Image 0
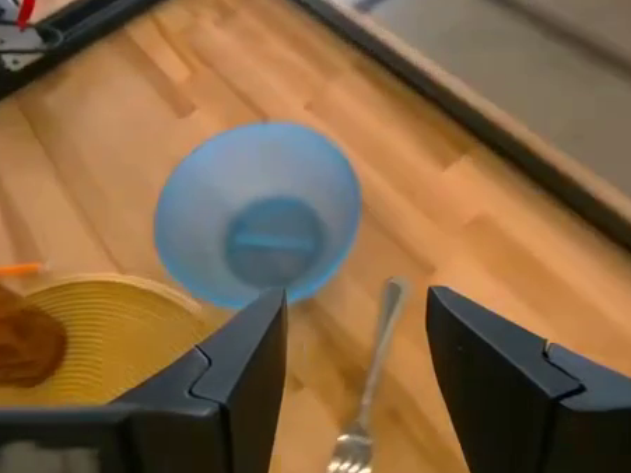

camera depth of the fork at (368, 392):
355 mm
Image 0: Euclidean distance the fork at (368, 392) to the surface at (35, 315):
278 mm
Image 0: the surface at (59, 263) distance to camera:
451 mm
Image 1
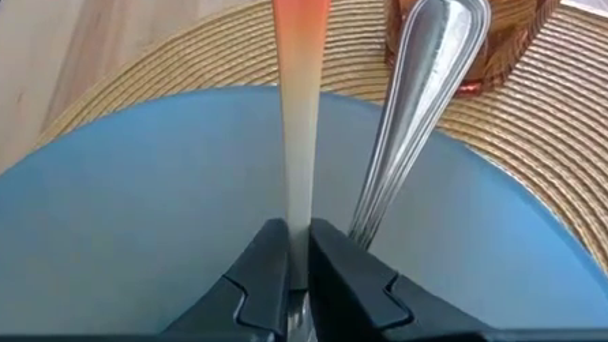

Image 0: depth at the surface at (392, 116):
474 mm
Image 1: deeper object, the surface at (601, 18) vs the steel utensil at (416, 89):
the surface at (601, 18)
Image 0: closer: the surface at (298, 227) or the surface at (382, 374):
the surface at (382, 374)
